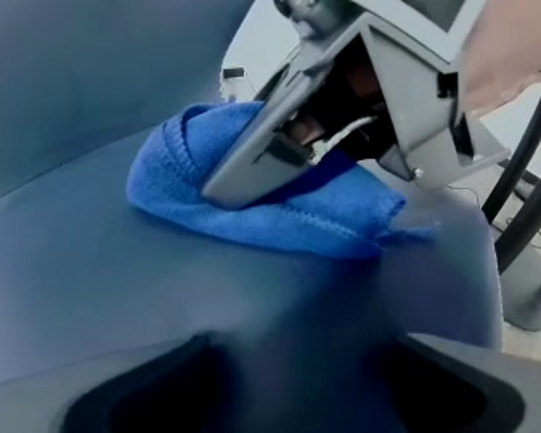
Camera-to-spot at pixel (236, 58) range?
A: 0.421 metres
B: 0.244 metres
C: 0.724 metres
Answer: C
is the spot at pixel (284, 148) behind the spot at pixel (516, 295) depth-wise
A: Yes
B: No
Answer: B
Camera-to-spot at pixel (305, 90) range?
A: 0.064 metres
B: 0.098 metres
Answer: B
